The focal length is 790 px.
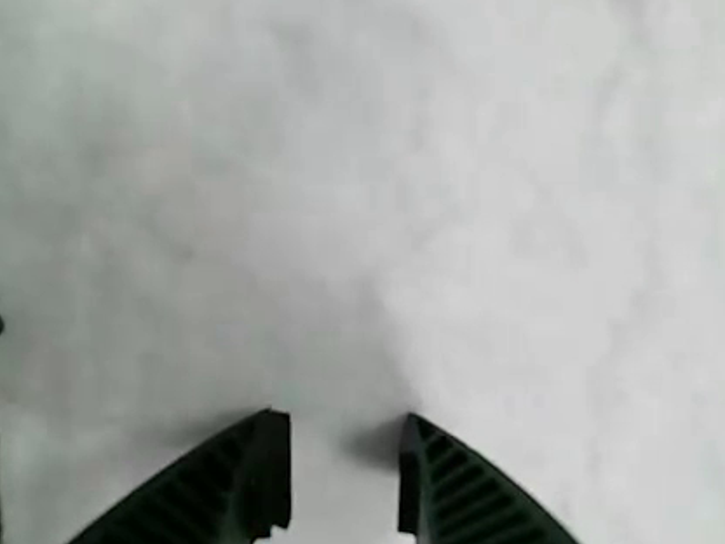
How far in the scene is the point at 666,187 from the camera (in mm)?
142

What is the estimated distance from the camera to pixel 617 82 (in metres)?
0.14

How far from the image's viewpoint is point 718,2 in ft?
0.44

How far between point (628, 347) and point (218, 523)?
0.09m

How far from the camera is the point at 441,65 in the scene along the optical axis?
0.13 m

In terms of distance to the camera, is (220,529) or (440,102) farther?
(440,102)

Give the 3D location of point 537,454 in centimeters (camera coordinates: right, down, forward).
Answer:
(3.4, 3.5, 15.1)

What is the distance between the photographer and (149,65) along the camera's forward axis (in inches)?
4.80

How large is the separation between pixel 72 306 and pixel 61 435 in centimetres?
2.4

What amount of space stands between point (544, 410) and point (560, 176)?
4.4 centimetres

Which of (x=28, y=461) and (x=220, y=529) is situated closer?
(x=220, y=529)

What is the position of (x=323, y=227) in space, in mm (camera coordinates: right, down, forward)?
(-7, -7, 133)

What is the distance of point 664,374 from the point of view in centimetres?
15.0

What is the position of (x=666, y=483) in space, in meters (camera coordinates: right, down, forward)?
(0.060, 0.042, 0.157)

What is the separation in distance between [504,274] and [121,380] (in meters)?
0.07

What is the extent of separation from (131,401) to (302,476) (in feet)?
0.11

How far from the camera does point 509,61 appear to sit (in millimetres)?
132

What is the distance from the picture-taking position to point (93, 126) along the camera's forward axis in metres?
0.12

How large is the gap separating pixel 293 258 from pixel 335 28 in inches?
1.46

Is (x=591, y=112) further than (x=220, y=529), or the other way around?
(x=591, y=112)

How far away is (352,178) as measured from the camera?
0.13 meters
